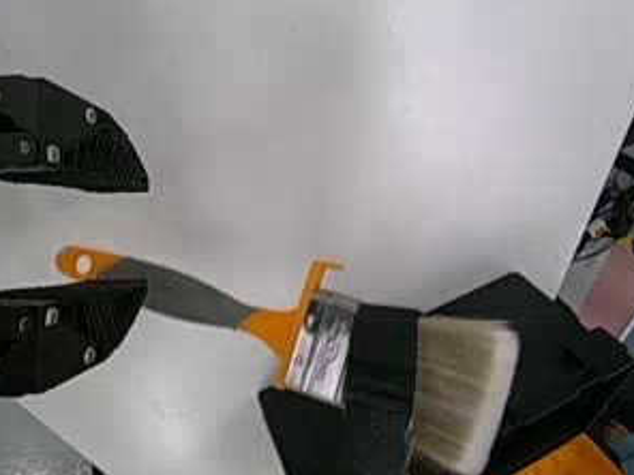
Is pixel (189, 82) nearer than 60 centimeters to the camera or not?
Yes.

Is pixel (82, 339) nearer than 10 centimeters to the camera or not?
No.

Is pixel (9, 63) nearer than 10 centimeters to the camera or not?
No.

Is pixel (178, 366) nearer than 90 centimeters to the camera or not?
Yes.

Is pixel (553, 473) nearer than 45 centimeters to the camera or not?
No.

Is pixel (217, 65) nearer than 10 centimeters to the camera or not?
No.

